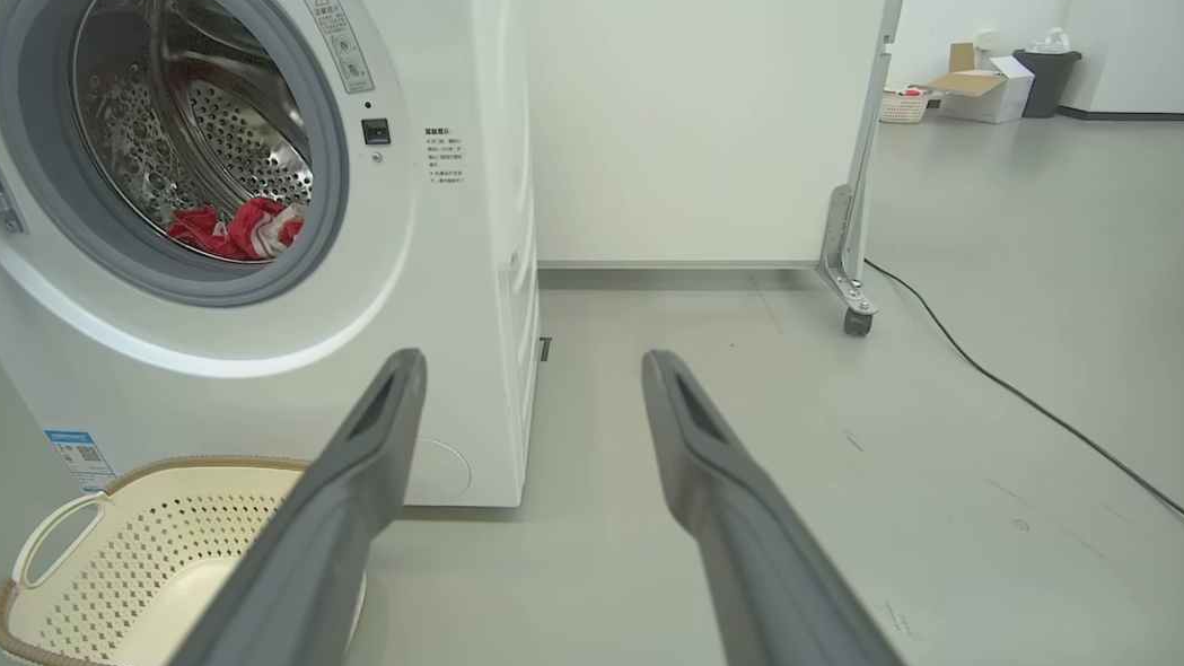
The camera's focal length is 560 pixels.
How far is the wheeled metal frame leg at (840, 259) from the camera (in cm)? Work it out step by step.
Real size ~ 23.6 cm
Edge pixels: (830, 205), (856, 334)
Size in the image = sqrt((856 - 830)**2 + (334 - 205)**2) = 132 px
Depth = focal length * real size / size in the image = 560 * 23.6 / 132 = 100.1 cm
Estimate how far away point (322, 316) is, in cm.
53.1
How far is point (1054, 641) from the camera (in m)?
0.488
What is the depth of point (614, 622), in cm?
53.3
